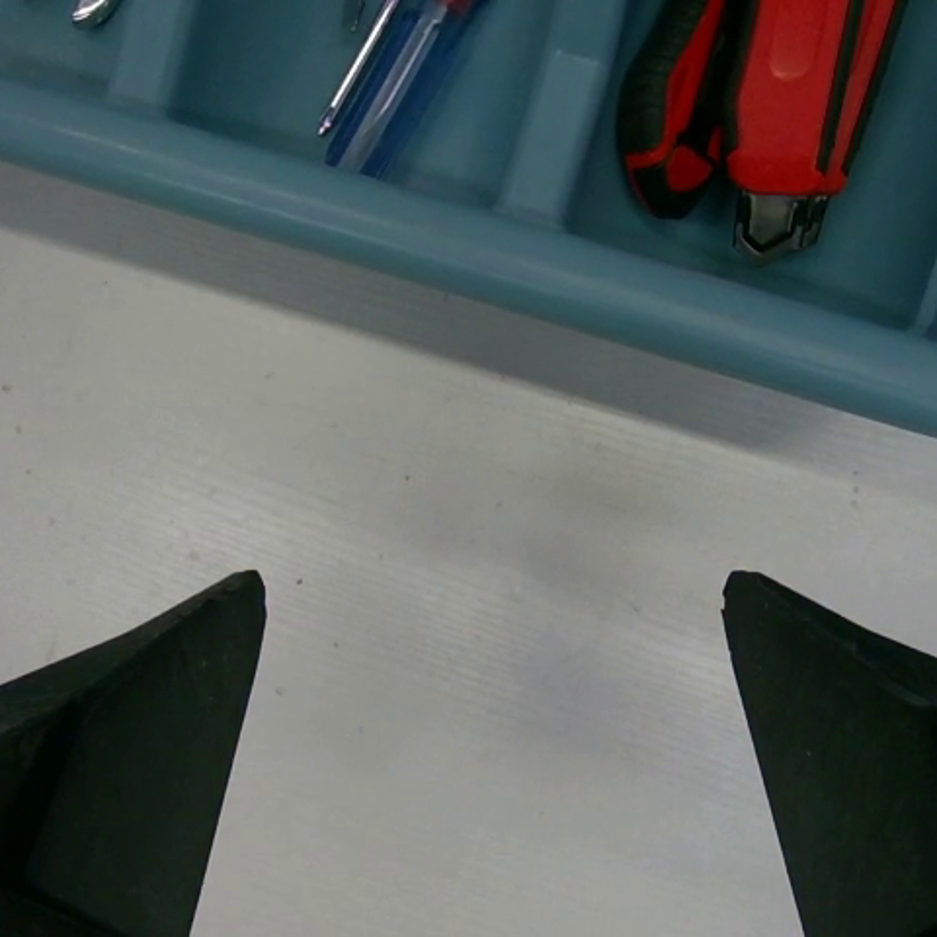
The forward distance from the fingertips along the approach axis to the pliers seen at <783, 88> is 0.14 meters.
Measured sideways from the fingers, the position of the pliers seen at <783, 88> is 0.08 meters to the right.
